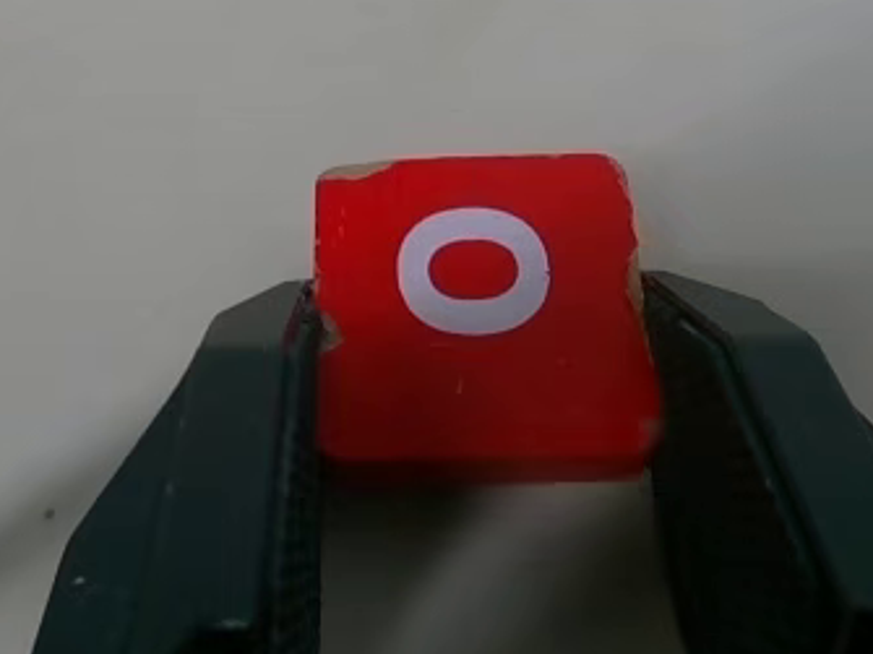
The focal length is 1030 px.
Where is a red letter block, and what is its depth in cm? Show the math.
Location: (478, 277)
Edges: (481, 157), (490, 480)
Apparent span = sqrt((490 - 481)^2 + (480 - 157)^2) = 323 px
Real span: about 3.1 cm
Distance = focal length * real span / apparent span = 1030 * 3.1 / 323 = 9.9 cm
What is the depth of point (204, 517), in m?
0.064
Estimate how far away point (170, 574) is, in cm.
6.1
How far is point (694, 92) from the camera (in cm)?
11.8
